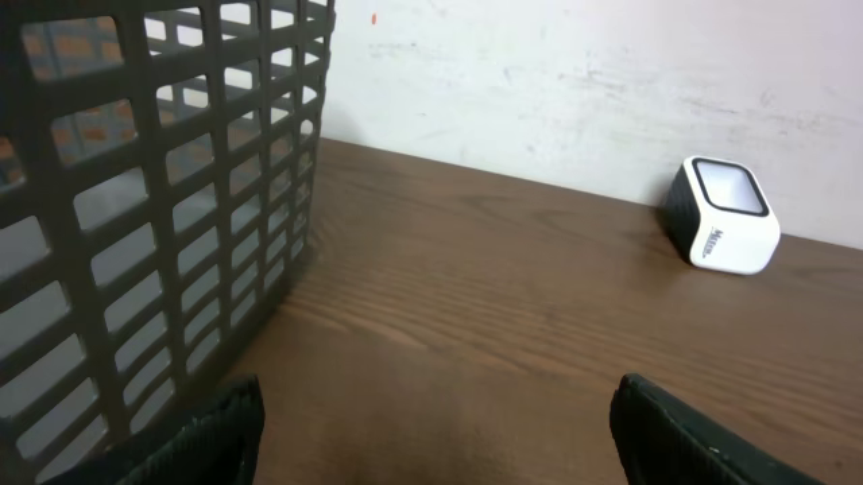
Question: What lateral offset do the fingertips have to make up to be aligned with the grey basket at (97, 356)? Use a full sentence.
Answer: Compared with the fingertips, the grey basket at (97, 356) sits off to the side by 119 mm left.

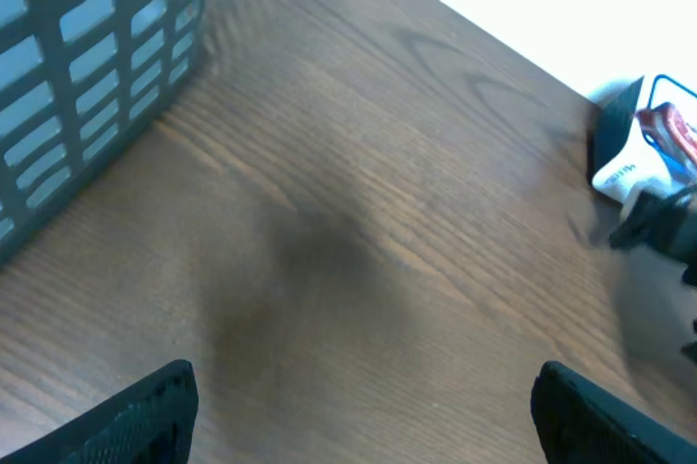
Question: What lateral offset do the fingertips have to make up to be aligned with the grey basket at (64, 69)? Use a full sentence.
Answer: Compared with the fingertips, the grey basket at (64, 69) sits off to the side by 114 mm left.

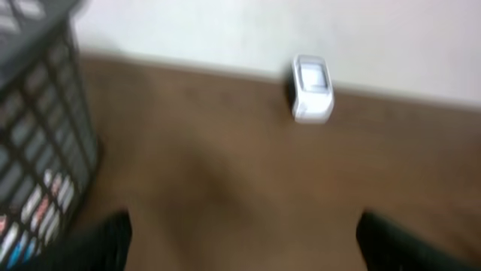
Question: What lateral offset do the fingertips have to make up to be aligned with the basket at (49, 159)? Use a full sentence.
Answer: Compared with the fingertips, the basket at (49, 159) sits off to the side by 190 mm left.

